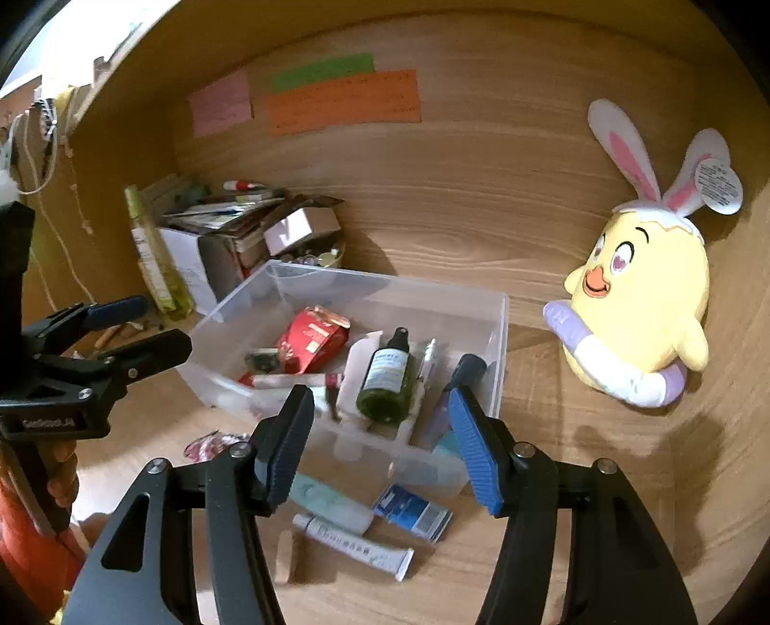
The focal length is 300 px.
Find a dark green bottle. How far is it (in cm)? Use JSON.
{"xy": [386, 391], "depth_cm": 21.6}
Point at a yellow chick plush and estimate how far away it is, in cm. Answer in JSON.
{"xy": [629, 328], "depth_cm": 16.4}
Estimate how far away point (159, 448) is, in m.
0.219
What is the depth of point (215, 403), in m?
0.250
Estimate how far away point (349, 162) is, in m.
0.330
